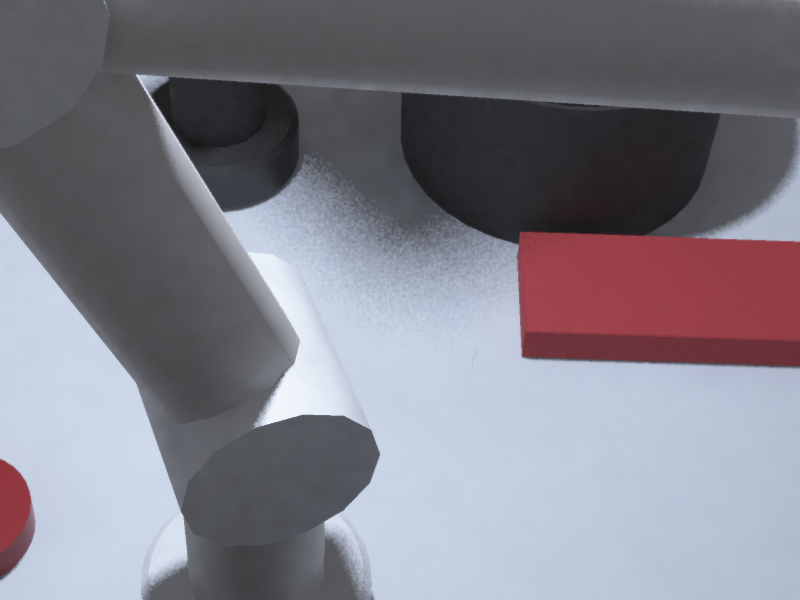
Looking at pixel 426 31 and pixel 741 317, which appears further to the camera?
pixel 741 317

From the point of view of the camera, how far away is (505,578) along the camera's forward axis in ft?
2.879

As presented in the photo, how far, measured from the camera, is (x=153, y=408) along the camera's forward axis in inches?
28.13

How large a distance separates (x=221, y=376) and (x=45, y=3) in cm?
20.9

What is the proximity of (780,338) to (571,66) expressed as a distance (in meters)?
0.432

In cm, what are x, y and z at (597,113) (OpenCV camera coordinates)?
(10.8, -10.2, 94.3)

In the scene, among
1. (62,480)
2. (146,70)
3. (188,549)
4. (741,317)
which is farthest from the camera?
(741,317)

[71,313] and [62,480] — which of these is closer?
[62,480]

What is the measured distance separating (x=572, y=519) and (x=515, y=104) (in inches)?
8.99

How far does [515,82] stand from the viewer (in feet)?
1.874

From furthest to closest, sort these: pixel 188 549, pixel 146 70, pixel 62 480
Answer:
1. pixel 62 480
2. pixel 188 549
3. pixel 146 70

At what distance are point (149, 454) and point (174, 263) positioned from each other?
0.329m

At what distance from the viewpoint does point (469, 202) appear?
3.361 ft

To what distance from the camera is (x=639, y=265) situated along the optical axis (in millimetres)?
993

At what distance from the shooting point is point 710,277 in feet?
3.243

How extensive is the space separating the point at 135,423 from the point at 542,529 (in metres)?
0.226

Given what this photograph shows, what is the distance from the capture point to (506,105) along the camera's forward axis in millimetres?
952

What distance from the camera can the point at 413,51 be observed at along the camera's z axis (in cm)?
54.8

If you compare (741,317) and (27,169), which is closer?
(27,169)

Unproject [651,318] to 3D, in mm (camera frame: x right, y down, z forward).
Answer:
(141, 10, 966)

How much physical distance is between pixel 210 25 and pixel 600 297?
0.491m

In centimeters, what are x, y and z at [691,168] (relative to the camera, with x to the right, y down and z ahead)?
(17.3, -7.8, 102.6)

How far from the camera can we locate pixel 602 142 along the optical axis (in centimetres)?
96.2
